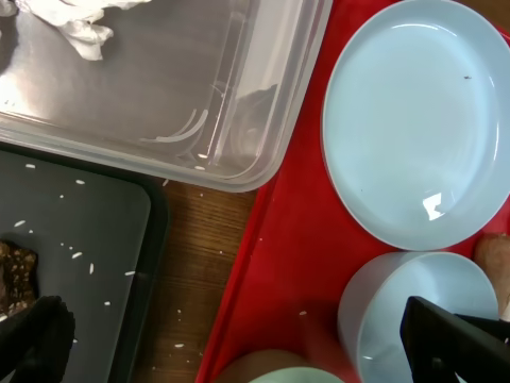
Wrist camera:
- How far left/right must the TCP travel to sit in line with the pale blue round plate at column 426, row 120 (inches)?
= right 5.9
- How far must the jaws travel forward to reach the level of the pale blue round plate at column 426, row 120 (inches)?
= 7.8
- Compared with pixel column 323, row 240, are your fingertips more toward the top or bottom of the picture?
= Bottom
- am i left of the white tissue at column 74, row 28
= No
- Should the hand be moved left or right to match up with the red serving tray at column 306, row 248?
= right
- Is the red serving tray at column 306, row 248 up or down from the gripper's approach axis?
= down
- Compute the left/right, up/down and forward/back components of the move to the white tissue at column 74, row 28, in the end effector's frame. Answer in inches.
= left 3.5, up 2.8, forward 5.5
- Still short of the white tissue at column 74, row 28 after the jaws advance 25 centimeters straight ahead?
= No
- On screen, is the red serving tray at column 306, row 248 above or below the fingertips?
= Above
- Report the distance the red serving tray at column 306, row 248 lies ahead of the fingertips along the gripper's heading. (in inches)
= 5.6
